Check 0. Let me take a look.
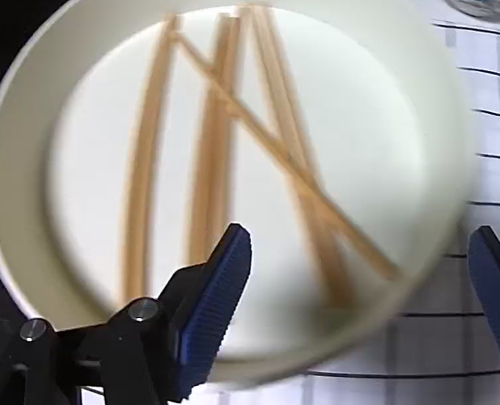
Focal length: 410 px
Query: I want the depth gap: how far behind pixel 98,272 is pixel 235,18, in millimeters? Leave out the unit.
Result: 63
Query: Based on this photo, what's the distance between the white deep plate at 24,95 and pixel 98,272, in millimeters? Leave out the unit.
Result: 128
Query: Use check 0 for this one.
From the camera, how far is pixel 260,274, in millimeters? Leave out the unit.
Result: 225
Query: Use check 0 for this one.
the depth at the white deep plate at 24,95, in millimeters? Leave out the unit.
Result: 246
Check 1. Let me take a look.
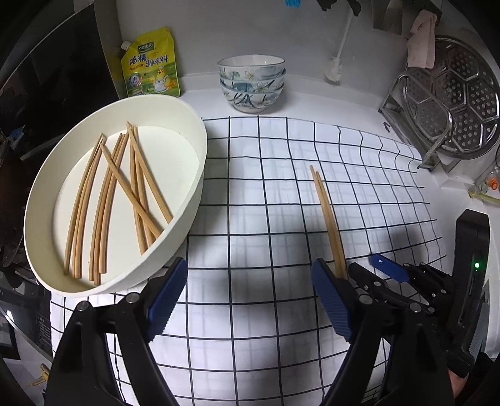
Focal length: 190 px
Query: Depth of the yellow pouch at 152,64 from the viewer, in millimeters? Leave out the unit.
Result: 283
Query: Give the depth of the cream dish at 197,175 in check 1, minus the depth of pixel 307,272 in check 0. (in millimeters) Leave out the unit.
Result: -63
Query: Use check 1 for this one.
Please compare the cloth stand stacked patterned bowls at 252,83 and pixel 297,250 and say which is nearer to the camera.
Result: pixel 297,250
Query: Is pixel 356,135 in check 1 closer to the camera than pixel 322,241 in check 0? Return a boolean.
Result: False
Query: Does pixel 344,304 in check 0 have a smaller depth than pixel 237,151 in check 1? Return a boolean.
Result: True
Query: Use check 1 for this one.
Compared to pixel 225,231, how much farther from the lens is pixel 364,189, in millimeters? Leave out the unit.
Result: 48
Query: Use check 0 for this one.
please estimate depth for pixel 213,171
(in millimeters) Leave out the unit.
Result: 249
